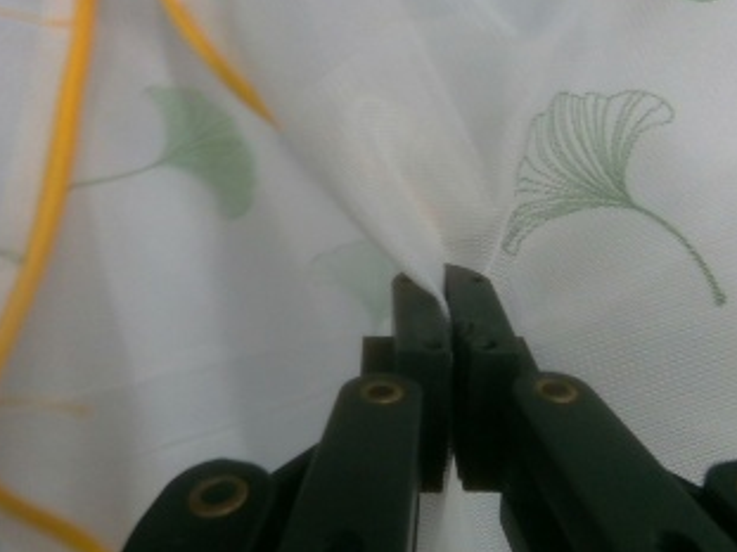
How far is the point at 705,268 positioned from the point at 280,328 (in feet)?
0.48

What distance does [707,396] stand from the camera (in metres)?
0.17

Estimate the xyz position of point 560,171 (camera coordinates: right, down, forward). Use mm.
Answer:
(65, -35, 172)

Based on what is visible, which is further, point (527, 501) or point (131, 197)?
point (131, 197)

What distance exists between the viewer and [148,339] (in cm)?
16.9

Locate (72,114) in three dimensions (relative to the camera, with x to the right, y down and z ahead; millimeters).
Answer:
(-100, -55, 177)

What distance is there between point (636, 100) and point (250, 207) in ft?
0.46

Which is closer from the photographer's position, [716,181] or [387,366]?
[387,366]

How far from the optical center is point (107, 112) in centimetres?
18.0

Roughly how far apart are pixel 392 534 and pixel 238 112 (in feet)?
0.50

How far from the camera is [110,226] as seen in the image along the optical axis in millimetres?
174

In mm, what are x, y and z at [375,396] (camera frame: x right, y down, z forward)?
(1, 17, 72)

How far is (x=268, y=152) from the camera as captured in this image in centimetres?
16.9

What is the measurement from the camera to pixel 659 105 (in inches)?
7.11

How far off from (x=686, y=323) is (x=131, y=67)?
21.0cm

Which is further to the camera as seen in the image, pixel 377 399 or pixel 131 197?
pixel 131 197

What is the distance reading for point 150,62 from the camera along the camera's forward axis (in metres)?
0.18

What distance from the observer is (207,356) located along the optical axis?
0.17 metres

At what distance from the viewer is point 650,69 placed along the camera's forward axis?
7.11 inches

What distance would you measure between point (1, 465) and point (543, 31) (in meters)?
0.22
